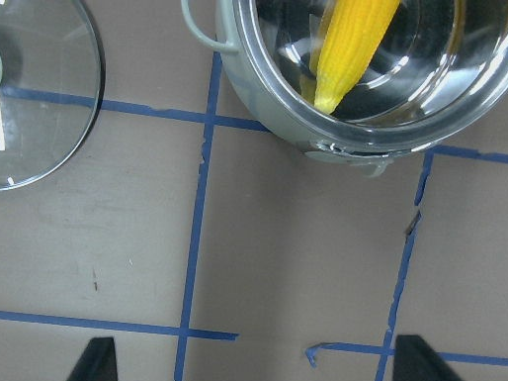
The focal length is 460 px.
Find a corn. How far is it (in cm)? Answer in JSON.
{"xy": [361, 22], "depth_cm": 37.9}
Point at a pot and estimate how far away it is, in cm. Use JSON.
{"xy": [448, 56], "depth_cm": 39.0}
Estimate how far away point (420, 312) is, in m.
0.534
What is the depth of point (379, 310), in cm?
53.0
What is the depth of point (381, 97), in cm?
42.6
